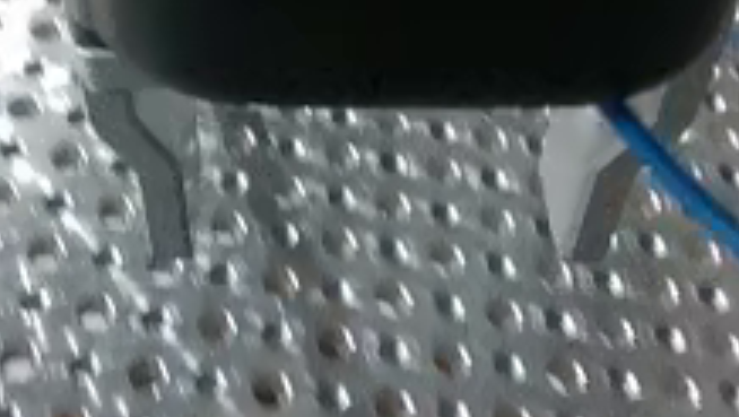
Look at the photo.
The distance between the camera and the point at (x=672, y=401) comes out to 25.6 cm.
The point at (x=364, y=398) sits 23.9 cm from the camera.
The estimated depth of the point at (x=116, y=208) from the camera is 25.6 cm.
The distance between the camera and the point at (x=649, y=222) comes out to 28.8 cm.
